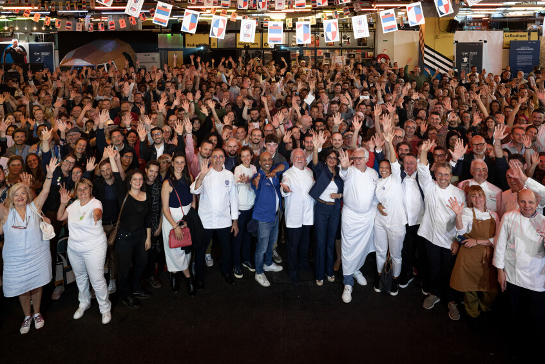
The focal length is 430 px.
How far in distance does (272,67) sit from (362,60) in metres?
5.70

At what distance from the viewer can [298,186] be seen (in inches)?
198

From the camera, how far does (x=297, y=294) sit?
500 centimetres

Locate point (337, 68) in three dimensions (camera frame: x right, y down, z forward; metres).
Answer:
(1.90, -3.32, 12.48)

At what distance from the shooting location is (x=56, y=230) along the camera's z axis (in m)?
4.87

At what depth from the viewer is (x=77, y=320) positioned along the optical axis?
15.0 feet

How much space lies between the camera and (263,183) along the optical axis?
511 cm

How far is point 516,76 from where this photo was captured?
51.1 ft

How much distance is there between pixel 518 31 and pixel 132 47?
15047mm

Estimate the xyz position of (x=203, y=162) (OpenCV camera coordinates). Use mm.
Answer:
(-766, -213, 4783)

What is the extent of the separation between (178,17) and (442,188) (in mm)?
15012

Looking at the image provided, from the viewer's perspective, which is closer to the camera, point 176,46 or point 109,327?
point 109,327

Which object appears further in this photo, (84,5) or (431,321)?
(84,5)

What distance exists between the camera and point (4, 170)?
5.40 metres

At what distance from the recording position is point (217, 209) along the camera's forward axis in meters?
4.97

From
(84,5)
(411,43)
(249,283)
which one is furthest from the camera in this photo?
(411,43)

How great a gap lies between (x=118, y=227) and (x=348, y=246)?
2.57 m

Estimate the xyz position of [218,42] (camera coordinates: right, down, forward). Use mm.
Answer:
(-2189, -5587, 17169)

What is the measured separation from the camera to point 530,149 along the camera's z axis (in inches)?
218

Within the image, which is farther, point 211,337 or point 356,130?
point 356,130

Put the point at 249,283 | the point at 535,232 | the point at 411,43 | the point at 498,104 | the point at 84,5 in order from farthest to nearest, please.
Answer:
the point at 411,43
the point at 84,5
the point at 498,104
the point at 249,283
the point at 535,232

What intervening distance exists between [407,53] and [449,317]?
44.4 feet

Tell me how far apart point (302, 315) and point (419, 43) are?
46.5 feet
